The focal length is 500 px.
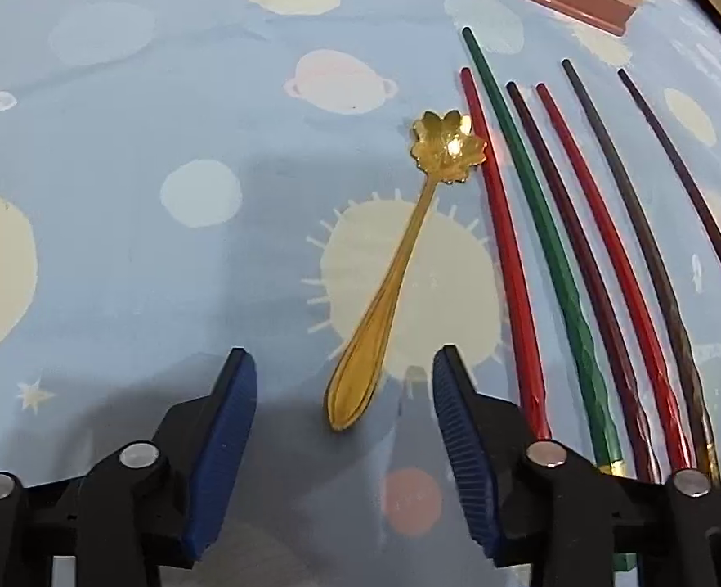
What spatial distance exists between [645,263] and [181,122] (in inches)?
7.55

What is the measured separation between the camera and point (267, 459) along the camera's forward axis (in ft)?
0.399

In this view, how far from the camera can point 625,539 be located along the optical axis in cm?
6.9

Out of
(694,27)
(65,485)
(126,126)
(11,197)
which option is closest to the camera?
(65,485)

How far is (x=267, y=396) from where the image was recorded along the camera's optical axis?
128mm

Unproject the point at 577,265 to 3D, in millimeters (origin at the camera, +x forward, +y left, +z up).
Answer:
(180, -83, 9)

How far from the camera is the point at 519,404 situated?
0.150 metres

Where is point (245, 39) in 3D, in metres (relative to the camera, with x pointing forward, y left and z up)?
(0.174, 0.045, 0.097)

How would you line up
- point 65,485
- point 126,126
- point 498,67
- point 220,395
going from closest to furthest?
point 65,485, point 220,395, point 126,126, point 498,67

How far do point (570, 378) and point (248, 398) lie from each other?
0.348 ft

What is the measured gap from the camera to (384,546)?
0.121 metres

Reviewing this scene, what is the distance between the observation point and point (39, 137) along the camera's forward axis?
133 millimetres

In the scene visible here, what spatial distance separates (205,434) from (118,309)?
56mm

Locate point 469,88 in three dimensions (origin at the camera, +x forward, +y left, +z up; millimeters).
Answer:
(197, -47, 85)

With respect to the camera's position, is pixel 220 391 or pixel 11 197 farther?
pixel 11 197

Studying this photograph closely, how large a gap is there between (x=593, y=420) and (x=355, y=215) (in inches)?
4.13

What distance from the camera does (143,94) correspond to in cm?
15.1

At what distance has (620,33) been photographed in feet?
0.914

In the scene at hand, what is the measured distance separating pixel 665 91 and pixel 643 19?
0.102 metres

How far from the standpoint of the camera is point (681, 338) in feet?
0.581

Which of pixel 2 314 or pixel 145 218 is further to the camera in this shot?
pixel 145 218

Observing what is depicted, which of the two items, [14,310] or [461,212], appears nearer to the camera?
[14,310]

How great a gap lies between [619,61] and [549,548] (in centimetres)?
29.6
